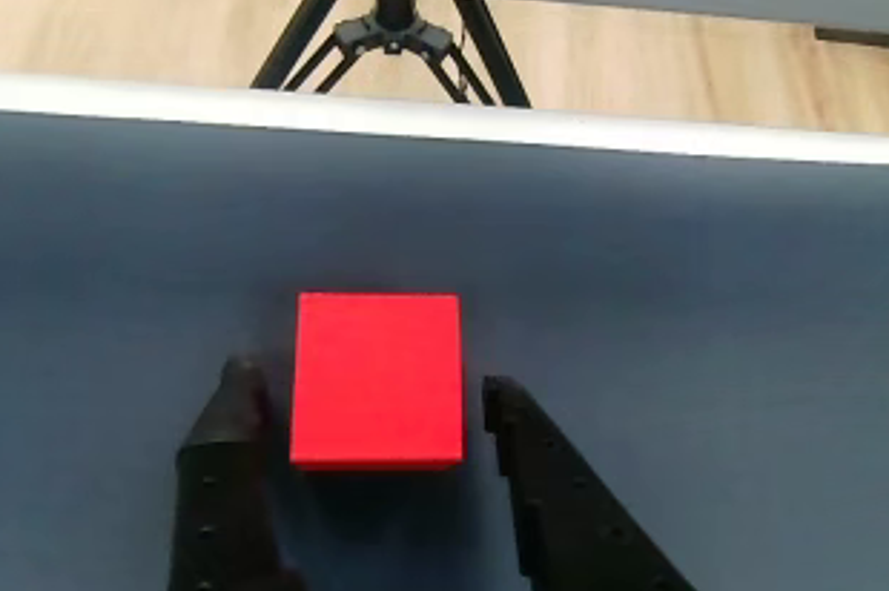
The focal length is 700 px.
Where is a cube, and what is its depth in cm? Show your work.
Position in the image: (377, 380)
Edges: (377, 294), (377, 469)
Apparent size = 469 - 294 = 175 px
Physical size ≈ 3.3 cm
Depth = focal length × physical size / apparent size = 700 × 3.3 / 175 = 13.2 cm
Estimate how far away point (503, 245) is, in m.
0.180
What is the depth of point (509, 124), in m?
0.195
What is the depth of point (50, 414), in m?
0.158
